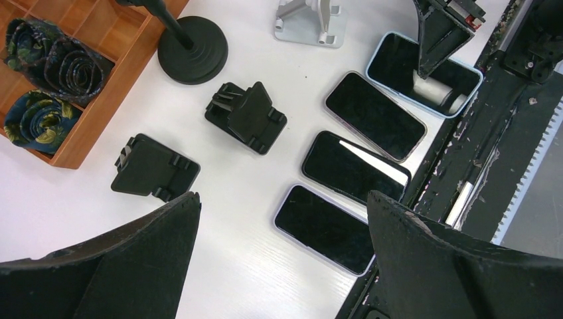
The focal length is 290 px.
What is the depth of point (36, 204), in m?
0.439
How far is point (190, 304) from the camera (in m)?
0.411
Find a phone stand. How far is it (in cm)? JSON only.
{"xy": [241, 112], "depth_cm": 34.6}
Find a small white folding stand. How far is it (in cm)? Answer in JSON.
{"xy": [309, 20], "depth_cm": 45.1}
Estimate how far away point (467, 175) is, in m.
0.418
